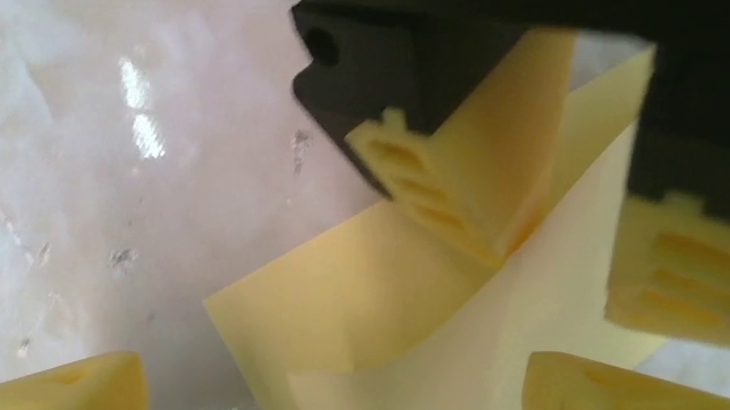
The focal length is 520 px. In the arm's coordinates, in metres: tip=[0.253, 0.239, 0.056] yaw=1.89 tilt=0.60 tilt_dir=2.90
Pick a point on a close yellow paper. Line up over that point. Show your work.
Close yellow paper: at (361, 294)
Spot straight below the gripper: (274, 323)
Gap right in the image: about 0.025 m
Gap up in the image: about 0.006 m
Image right, in the arm's axes = (cos(yaw), sin(yaw)) = (cos(1.89), sin(1.89)) = (-0.314, 0.949)
Image up, in the arm's axes = (-sin(yaw), cos(yaw)) = (-0.949, -0.314)
Move = gap right * image right + gap up * image up = 0.025 * (-0.314, 0.949) + 0.006 * (-0.949, -0.314) = (-0.014, 0.022) m
New position = tip + move = (0.253, 0.239) + (-0.014, 0.022) = (0.239, 0.261) m
Distance to move = sqrt((-0.014)^2 + 0.022^2) = 0.026 m
Lined up before the move (within 0.02 m)? 0.026 >= 0.02, so no
